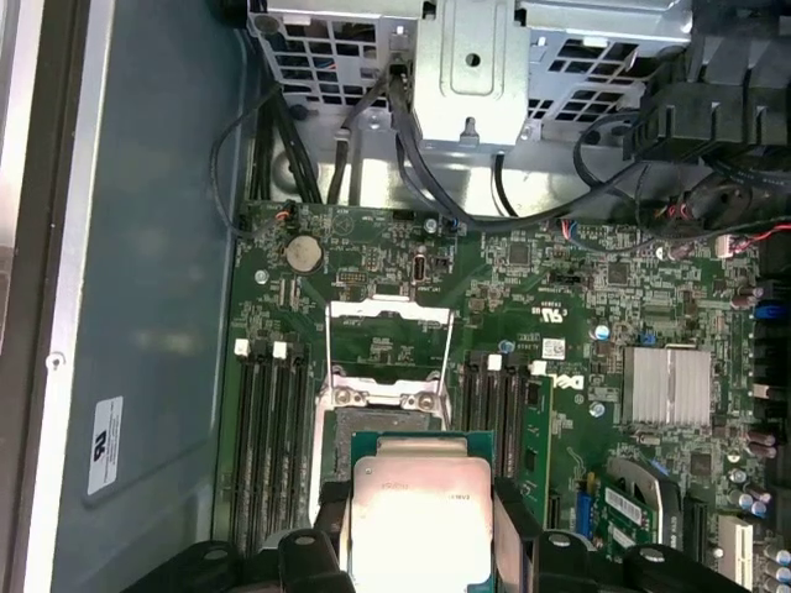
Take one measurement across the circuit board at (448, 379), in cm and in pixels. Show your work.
Physical span: about 29.9 cm
Opposite edges: (225, 373), (750, 388)
Span in pixels = sqrt((750 - 225)^2 + (388 - 373)^2) = 525 px
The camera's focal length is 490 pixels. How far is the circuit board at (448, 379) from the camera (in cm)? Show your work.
Depth = focal length * physical span / span in pixels = 490 * 29.9 / 525 = 27.9 cm
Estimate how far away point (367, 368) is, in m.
0.28
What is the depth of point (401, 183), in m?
0.30
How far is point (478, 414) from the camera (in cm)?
27.2
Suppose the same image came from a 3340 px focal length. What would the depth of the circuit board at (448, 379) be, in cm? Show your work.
Depth = focal length * physical span / span in pixels = 3340 * 29.9 / 525 = 190.2 cm
